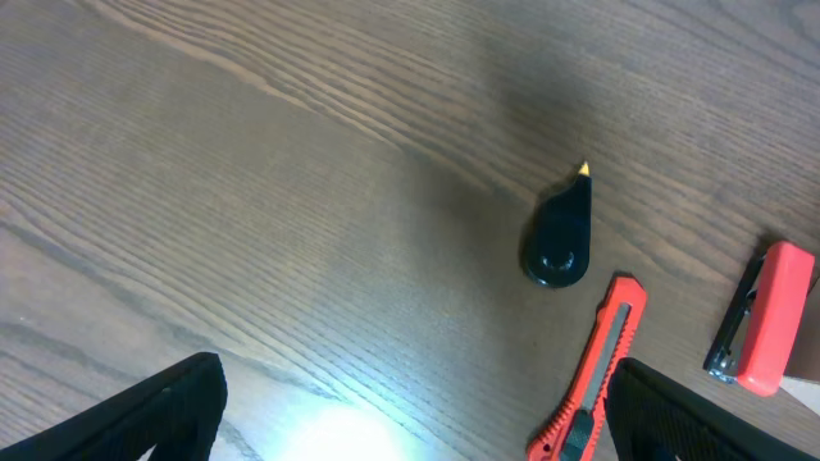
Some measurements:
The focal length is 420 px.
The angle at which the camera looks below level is 78 deg.
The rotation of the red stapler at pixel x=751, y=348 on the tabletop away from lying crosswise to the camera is 63 deg.
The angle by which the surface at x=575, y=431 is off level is 5 deg.
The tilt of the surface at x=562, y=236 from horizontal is 3 deg.
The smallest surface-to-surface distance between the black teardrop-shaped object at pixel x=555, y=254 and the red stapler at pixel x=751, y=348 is 0.10 m.
